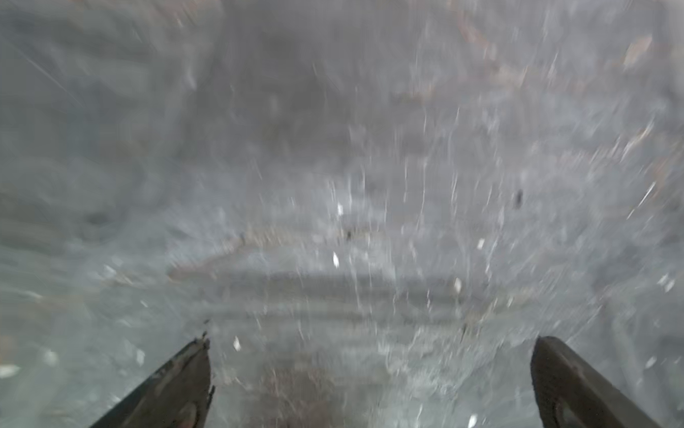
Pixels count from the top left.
**the depth at the spot at pixel 658,196? No need to be exact.**
About 0.23 m.

**Could you check which is nearer to the camera, the spot at pixel 55,284 or the spot at pixel 568,249?**
The spot at pixel 55,284.

**Please tell me the depth of the spot at pixel 406,176 as seen from the camera. No need to be exact.**
About 0.19 m.

**What's the z-distance of the spot at pixel 310,148 from the camera? No need to be exact.**
About 0.18 m.

**Kindly provide the distance between the spot at pixel 55,284 and the spot at pixel 568,249. No need to be exact.**
About 0.27 m.

**What's the camera depth reading for the spot at pixel 2,68? No need to be exact.**
About 0.16 m.

